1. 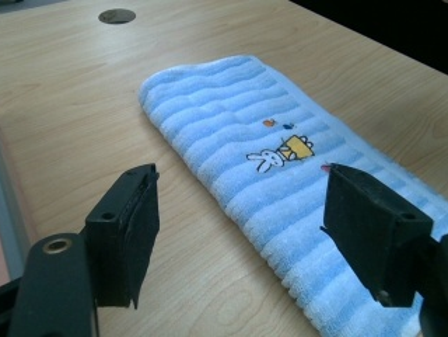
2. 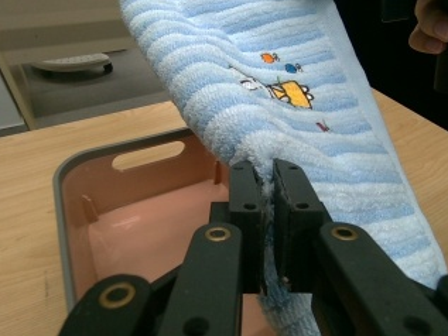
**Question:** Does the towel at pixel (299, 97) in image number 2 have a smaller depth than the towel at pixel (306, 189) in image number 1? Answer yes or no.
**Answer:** yes

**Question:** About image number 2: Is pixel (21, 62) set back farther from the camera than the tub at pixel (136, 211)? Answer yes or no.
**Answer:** yes

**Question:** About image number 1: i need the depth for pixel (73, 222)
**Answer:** 20.0 centimetres

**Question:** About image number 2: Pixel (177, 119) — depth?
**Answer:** 52.5 centimetres

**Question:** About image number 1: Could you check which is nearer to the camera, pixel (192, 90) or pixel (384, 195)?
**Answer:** pixel (384, 195)

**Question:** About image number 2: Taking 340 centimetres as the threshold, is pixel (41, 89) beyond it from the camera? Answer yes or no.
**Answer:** no

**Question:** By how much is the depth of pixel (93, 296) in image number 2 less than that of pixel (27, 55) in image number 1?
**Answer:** 27.3 centimetres

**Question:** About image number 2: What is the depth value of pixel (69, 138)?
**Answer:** 47.2 centimetres

